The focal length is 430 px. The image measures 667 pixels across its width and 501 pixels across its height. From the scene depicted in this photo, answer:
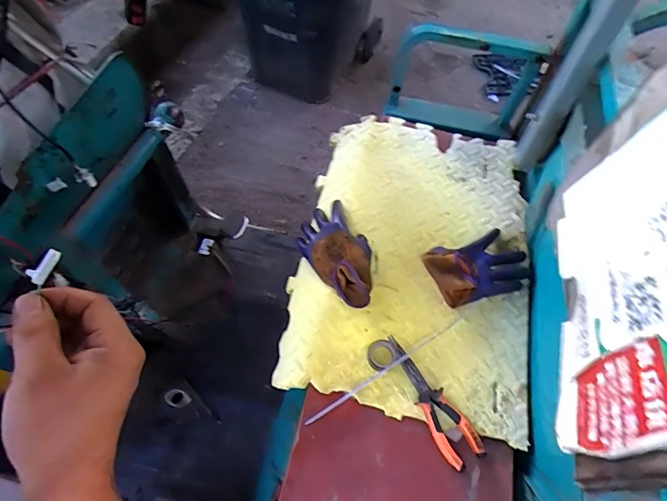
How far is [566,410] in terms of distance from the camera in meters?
0.465

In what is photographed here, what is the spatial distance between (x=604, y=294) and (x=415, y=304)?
288 mm

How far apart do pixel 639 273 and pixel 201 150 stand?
61.64 inches

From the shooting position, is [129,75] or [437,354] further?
[129,75]

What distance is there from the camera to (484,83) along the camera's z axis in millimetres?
2083

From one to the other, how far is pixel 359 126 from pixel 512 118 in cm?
33.5

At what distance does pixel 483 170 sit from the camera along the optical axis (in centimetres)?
85.3

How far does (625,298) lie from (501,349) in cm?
28.2

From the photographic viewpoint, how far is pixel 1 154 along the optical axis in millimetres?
973

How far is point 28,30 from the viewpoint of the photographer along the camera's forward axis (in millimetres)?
833

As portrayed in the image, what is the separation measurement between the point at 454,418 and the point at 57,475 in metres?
0.493

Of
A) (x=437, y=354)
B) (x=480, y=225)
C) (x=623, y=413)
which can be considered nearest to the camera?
(x=623, y=413)

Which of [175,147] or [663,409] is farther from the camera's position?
[175,147]

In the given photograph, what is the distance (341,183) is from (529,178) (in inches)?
13.91

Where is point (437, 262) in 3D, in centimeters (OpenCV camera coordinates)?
(16.6, 1.9, 68.8)

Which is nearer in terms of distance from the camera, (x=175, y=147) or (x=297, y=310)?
(x=297, y=310)

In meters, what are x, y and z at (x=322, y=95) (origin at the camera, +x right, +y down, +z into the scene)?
(-0.054, -0.730, 2.028)

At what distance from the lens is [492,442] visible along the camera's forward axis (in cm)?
59.8

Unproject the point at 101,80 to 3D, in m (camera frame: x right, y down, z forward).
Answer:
(-0.398, -0.291, 0.737)

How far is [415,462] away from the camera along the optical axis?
58.6 cm

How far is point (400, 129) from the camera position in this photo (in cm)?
90.5

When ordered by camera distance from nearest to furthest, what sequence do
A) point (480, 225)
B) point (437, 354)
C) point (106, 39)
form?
1. point (437, 354)
2. point (480, 225)
3. point (106, 39)

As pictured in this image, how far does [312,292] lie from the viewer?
715 mm
